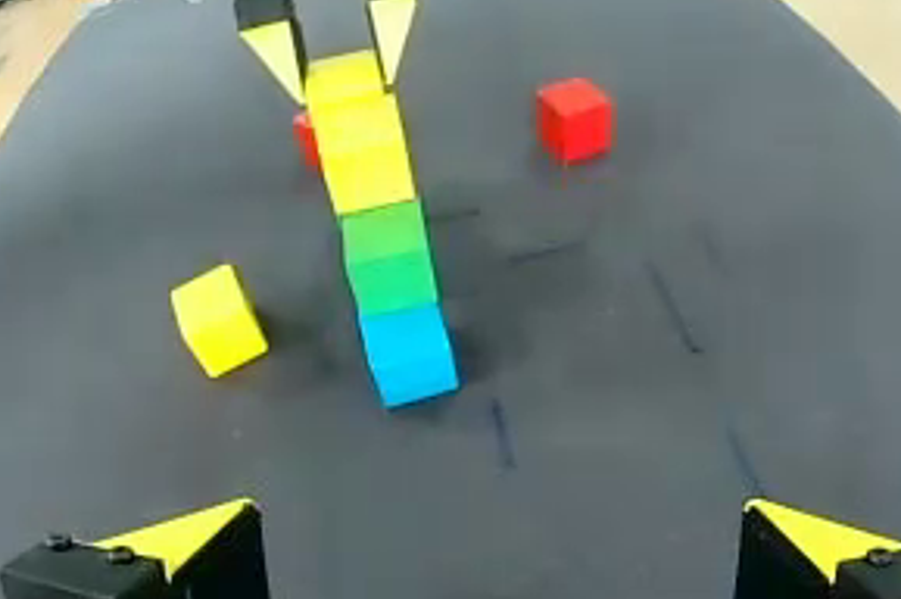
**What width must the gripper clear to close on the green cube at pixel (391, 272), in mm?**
Around 30 mm, I'd say.

